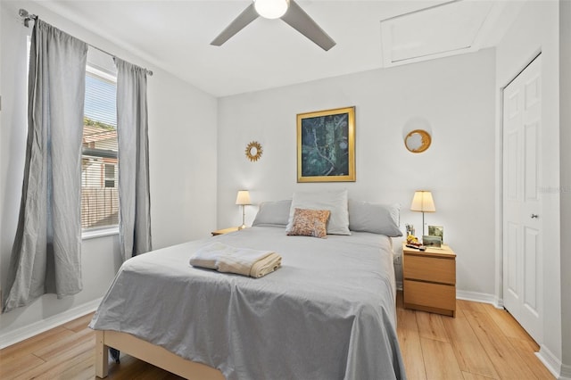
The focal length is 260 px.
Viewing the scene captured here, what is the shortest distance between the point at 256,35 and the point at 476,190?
2749 millimetres

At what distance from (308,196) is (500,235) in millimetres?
1960

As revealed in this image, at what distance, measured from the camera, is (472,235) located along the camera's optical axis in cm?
273

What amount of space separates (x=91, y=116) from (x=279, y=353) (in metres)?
2.76

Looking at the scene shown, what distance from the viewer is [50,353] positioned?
1.81 metres

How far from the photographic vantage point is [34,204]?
1.97 meters

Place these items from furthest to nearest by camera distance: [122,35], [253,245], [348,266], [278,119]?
[278,119]
[122,35]
[253,245]
[348,266]

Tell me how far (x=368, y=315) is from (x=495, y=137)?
2.64 m

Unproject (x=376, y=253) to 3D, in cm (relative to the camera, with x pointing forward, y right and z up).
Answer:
(185, 65, -46)

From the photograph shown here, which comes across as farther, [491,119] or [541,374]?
[491,119]

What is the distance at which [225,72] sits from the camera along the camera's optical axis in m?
3.29

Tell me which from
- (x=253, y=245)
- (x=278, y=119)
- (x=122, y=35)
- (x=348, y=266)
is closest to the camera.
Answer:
(x=348, y=266)

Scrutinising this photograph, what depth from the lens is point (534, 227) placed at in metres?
1.92

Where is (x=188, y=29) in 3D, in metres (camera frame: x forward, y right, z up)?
(2.41, -0.91, 1.50)

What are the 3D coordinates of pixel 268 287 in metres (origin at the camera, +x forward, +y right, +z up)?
(1.22, -0.08, -0.46)

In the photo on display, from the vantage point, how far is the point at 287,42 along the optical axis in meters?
2.61

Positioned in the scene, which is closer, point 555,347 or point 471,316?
point 555,347

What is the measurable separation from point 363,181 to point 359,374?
2478mm

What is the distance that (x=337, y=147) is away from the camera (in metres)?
3.34

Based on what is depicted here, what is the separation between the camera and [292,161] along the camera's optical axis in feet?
11.9

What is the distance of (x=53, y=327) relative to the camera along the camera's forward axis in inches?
84.7

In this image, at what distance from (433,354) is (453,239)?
142 cm

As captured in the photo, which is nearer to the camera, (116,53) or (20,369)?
(20,369)
